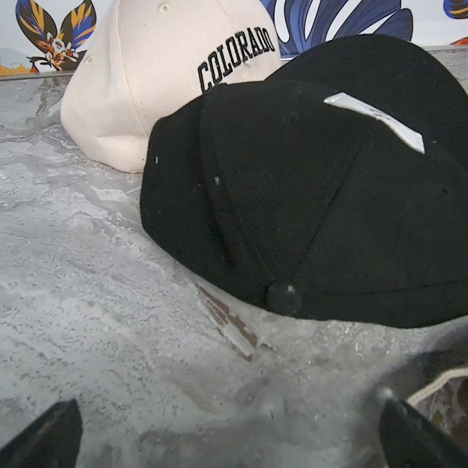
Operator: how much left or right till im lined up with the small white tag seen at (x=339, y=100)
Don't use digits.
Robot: five centimetres to the right
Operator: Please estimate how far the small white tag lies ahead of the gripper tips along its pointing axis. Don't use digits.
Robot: ten centimetres
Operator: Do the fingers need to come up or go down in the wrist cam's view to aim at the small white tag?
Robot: up
